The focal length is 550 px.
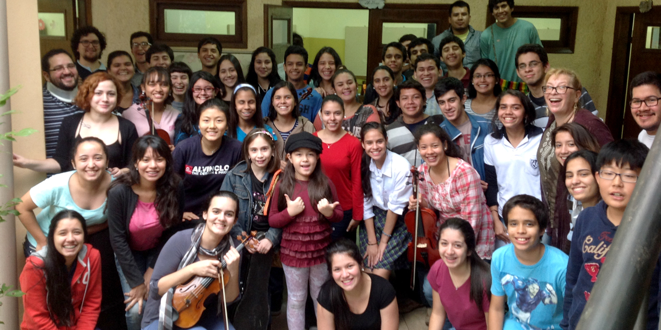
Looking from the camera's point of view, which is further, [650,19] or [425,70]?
[650,19]

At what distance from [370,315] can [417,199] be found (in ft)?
2.31

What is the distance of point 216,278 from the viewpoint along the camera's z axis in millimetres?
2533

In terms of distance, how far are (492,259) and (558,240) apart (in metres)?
0.39

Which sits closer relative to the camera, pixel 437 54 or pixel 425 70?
pixel 425 70

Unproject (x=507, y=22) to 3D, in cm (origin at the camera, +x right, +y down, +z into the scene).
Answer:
(154, -124, 475)

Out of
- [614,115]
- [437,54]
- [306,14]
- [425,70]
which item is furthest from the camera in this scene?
[306,14]

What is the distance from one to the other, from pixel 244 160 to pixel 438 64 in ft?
5.53

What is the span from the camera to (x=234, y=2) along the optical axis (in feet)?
19.1

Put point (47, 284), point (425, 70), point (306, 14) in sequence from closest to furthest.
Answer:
point (47, 284) < point (425, 70) < point (306, 14)

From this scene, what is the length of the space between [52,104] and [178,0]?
300cm

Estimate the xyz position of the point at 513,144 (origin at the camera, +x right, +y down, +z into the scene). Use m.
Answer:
(1.00, -0.11, 3.00)

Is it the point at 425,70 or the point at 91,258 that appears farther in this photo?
the point at 425,70

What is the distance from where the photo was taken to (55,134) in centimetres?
306

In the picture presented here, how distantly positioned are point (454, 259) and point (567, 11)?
4.47 meters

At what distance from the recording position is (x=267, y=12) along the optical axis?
5.84 metres

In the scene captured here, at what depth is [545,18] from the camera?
595 cm

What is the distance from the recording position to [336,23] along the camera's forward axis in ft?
29.8

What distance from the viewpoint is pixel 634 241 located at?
64 cm

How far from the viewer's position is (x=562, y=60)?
595 centimetres

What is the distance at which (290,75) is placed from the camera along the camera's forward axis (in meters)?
4.26

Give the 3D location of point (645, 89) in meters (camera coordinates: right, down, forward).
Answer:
(1.42, -0.34, 2.47)

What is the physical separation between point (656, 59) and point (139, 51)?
4.93 meters
